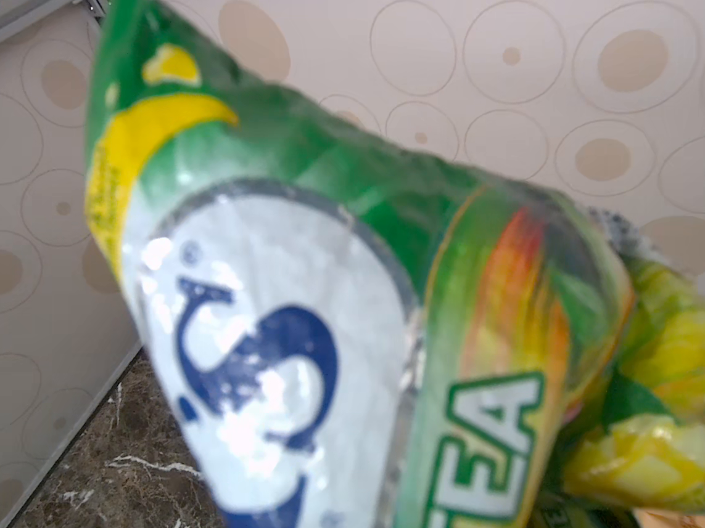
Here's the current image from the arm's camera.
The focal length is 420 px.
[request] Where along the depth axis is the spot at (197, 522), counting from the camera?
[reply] 53.7 cm
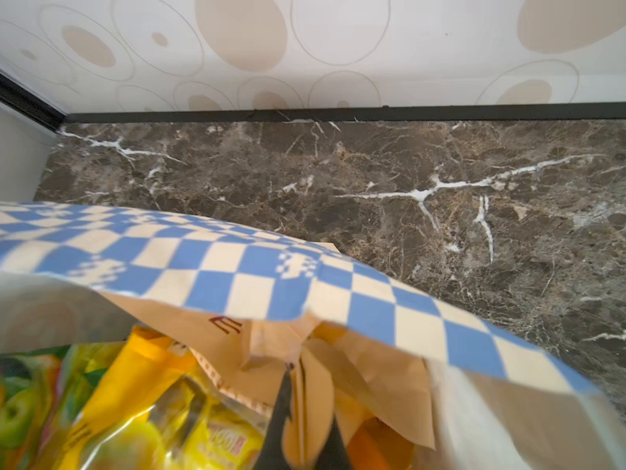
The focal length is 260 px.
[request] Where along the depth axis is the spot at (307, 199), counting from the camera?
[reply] 33.9 cm
